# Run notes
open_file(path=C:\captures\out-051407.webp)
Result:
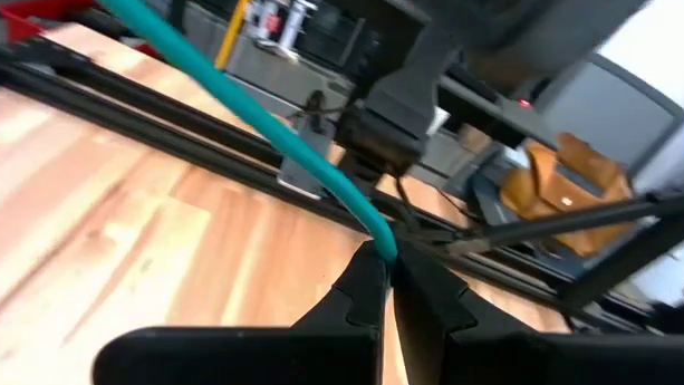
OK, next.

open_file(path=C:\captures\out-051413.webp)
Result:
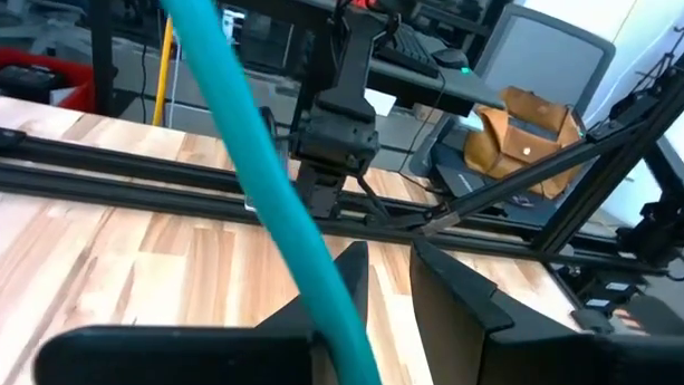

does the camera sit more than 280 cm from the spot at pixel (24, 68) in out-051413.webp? no
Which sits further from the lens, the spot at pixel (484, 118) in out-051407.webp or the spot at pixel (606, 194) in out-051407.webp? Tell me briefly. Probably the spot at pixel (606, 194) in out-051407.webp.
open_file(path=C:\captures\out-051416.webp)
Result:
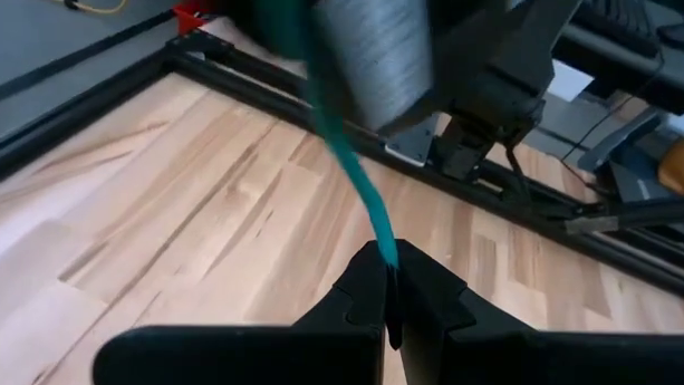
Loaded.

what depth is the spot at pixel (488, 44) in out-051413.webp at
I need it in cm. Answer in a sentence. It's 139.0 cm away.
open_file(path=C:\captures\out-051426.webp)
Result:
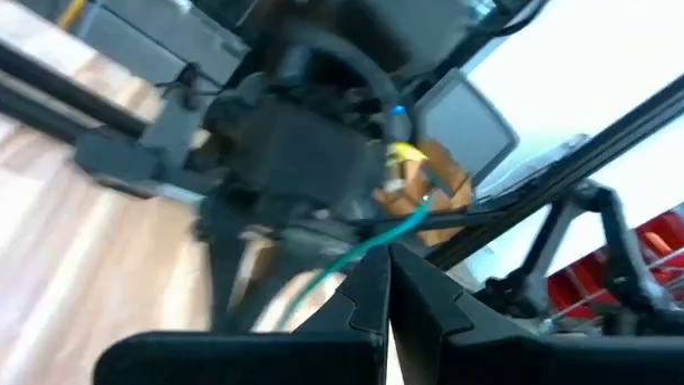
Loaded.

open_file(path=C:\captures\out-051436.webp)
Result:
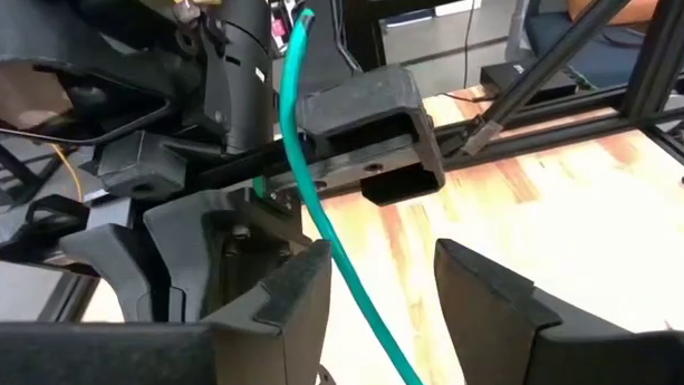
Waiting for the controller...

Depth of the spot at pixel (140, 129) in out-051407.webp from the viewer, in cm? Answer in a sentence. It's roughly 37.7 cm from the lens.
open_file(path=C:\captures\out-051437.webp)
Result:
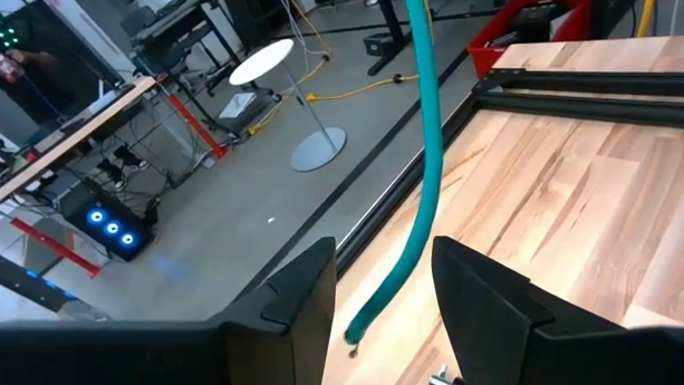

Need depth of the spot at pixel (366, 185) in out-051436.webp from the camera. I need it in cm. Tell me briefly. 14.6 cm or so.
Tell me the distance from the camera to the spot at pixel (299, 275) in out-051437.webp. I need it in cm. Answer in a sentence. It's roughly 7.7 cm from the lens.
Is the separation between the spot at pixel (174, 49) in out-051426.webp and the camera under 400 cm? yes
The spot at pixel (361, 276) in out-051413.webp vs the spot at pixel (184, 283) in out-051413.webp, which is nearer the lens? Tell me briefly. Looks like the spot at pixel (361, 276) in out-051413.webp.
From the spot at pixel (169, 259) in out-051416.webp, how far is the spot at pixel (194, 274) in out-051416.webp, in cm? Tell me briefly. Looks like 2.4 cm.
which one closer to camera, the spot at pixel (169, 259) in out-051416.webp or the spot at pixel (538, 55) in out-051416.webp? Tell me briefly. The spot at pixel (169, 259) in out-051416.webp.
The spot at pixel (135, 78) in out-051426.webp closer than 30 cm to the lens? no
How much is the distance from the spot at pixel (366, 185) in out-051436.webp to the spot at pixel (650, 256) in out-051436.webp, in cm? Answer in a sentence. It's about 34.0 cm.
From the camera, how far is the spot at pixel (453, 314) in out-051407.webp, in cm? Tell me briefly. Around 6.2 cm.
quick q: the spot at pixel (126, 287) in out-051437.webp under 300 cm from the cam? yes
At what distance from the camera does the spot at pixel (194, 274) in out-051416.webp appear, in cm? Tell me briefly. Looks like 28.8 cm.
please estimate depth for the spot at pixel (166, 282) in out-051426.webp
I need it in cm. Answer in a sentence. The spot at pixel (166, 282) in out-051426.webp sits about 34.7 cm away.
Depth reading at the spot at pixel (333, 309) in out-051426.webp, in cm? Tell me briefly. Approximately 6.3 cm.
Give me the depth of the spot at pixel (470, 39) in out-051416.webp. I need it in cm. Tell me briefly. About 6.7 cm from the camera.
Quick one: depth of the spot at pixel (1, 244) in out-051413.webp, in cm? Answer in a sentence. The depth is 30.7 cm.
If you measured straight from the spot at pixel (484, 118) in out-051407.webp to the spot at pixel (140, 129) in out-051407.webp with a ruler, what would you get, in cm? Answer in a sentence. That's roughly 62.2 cm.
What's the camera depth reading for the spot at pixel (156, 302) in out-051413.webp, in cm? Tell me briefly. Approximately 30.7 cm.
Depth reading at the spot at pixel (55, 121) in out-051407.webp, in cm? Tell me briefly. Looks like 35.0 cm.
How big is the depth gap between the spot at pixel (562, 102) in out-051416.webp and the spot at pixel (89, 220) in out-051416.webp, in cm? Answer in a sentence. It's 232.3 cm deeper.
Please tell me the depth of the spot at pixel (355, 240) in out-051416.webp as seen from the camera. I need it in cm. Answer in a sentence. I'd estimate 35.1 cm.
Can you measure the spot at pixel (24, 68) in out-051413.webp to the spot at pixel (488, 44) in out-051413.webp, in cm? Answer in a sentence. They're about 209.9 cm apart.
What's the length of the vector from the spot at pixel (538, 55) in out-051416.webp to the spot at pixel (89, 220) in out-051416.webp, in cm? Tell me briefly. Roughly 42.2 cm.
